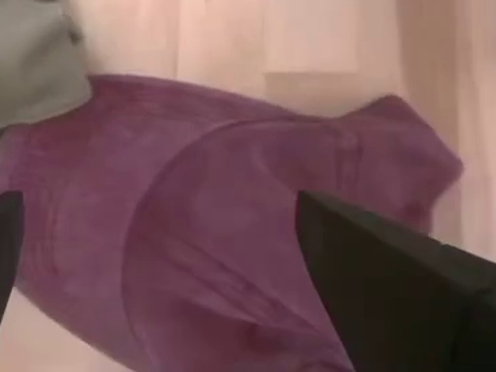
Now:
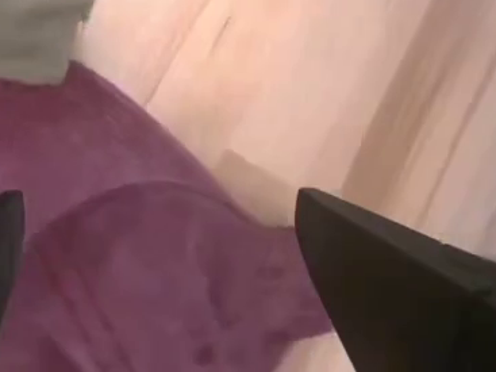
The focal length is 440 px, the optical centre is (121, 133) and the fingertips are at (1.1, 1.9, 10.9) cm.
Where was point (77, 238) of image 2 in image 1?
[161, 208]
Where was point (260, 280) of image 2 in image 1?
[346, 164]
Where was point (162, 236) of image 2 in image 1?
[232, 171]
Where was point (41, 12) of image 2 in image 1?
[34, 56]
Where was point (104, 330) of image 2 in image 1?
[222, 271]
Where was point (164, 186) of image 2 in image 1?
[218, 132]
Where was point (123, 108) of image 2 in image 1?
[153, 89]
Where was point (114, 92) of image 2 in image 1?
[139, 81]
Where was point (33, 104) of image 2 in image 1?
[77, 125]
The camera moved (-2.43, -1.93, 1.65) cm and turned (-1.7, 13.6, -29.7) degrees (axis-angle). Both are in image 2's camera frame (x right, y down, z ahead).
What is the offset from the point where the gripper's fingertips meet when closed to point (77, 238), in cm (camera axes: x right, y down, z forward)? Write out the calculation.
In image 1: (161, 208)
Lens distortion: small
With the camera's turn undone = (161, 208) rotated by (1.7, -13.6, 29.7) degrees = (21, 180)
Shift in y = 180 - 238 = -58 px
Pixels from centre = 180 - 133 = 47 px
Depth = (focal length * move down - pixels from centre * move ahead) / shift = (440 * (-1.93) - 47 * 1.65) / (-58) = (-849.2 - 77.55) / (-58) = -926.75 / (-58) = 16.0 cm
Right of the camera = (x - centre x) * depth / focal length = (77 - 121) * 16.0 / 440 = -1.6 cm
Down from the camera = (y - centre y) * depth / focal length = (238 - 133) * 16.0 / 440 = 3.8 cm
Offset = (right, down, depth) - fingertips = (-1.6, 3.8, 16.0) - (1.1, 1.9, 10.9) = (-2.7, 1.9, 5.1) cm
Between the fingers? no
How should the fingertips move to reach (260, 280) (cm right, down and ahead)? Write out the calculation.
In image 1: (346, 164)
Lens distortion: small
With the camera's turn undone = (346, 164) rotated by (1.7, -13.6, 29.7) degrees = (193, 223)
Shift in x = 193 - 260 = -67 px
Pixels from centre = 193 - 121 = 72 px
Depth = (focal length * move right - pixels from centre * move ahead) / shift = (440 * (-2.43) - 72 * 1.65) / (-67) = (-1069.2 - 118.8) / (-67) = -1188 / (-67) = 17.7 cm
Right of the camera = (x - centre x) * depth / focal length = (260 - 121) * 17.7 / 440 = 5.6 cm
Down from the camera = (y - centre y) * depth / focal length = (280 - 133) * 17.7 / 440 = 5.9 cm
Offset = (right, down, depth) - fingertips = (5.6, 5.9, 17.7) - (1.1, 1.9, 10.9) = (4.5, 4.0, 6.8) cm
Between the fingers? no
